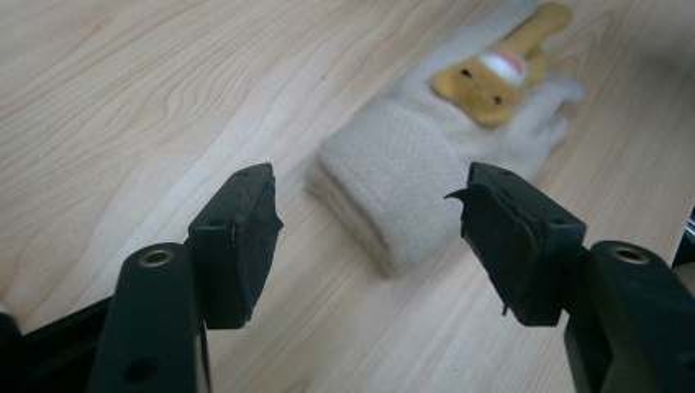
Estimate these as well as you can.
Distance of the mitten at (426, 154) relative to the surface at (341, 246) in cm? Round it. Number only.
6
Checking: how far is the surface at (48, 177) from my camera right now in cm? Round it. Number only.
17
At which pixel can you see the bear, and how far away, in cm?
(492, 74), 16 centimetres
